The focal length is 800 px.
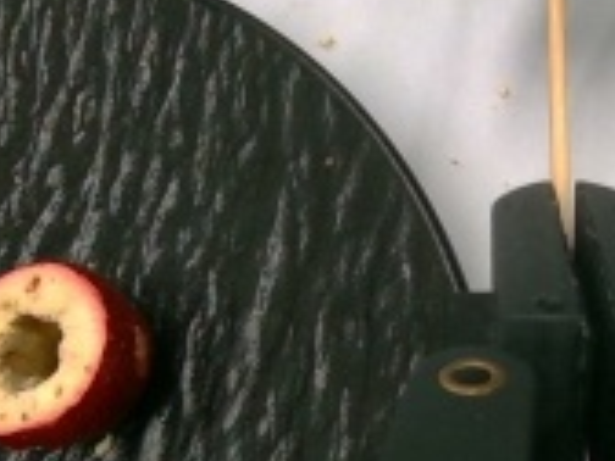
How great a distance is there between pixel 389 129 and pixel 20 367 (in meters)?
0.078

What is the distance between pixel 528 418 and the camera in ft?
0.211

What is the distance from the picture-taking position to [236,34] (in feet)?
0.493

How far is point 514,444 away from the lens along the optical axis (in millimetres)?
62

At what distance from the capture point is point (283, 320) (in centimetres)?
13.8

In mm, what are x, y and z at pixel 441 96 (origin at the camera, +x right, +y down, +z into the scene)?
(28, -28, 162)

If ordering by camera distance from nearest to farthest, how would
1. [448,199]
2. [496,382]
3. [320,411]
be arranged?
[496,382] → [320,411] → [448,199]

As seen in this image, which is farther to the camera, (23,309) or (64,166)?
(64,166)

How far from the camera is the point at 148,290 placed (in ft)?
0.492

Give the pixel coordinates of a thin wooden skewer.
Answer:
[558, 75]

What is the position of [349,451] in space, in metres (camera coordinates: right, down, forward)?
(0.007, 0.034, 0.127)

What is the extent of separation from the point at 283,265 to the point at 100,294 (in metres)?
0.029

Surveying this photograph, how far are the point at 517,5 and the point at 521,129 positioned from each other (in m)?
0.030

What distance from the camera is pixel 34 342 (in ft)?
0.455

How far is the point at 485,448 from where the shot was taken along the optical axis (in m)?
0.062

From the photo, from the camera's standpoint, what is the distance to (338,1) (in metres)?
0.176

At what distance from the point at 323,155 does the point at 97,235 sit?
0.147ft

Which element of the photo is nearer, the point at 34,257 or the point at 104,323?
the point at 104,323
